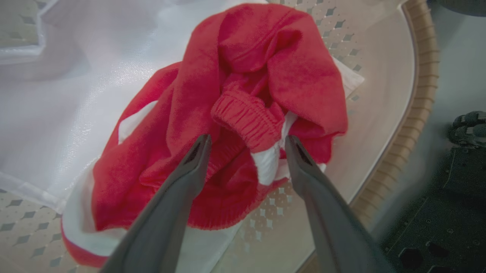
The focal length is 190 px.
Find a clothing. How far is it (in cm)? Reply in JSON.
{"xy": [265, 57], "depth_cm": 11.1}
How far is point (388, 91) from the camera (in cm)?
12.7
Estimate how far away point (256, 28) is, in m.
0.108
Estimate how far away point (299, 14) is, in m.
0.110
